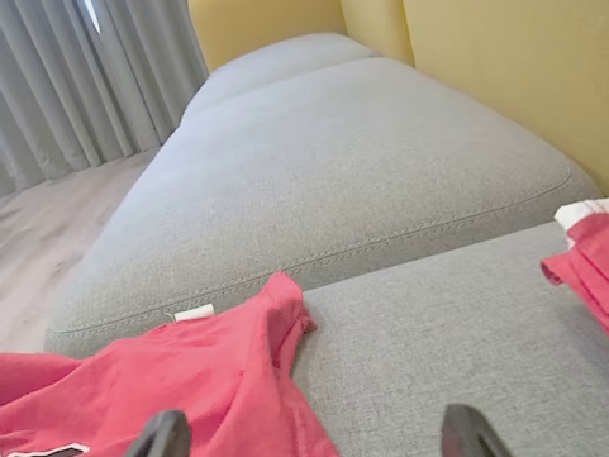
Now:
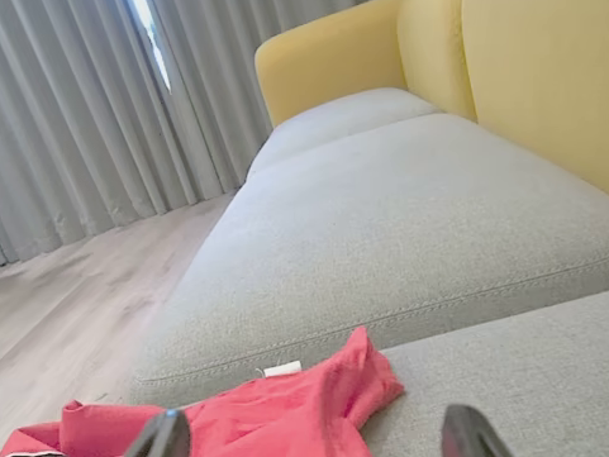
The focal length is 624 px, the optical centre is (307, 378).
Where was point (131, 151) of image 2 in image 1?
[60, 99]
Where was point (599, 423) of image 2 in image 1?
[507, 354]
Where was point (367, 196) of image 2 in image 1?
[297, 139]
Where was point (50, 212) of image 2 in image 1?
out of view
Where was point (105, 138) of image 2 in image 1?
[32, 85]
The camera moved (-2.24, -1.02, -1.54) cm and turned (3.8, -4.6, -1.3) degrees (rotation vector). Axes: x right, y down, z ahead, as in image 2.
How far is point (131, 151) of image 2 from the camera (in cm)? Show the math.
Match in image 1: (60, 99)
Lens distortion: small
Without the rotation = (60, 99) rotated by (-3.8, 4.6, 1.3) degrees = (127, 149)
Disparity in x = 127 - 131 = -4 px, too small to triangulate
Depth ≈ 357.6 cm
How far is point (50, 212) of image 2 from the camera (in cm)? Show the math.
Match in image 1: out of view, so can't triangulate
Depth ≈ 373.9 cm
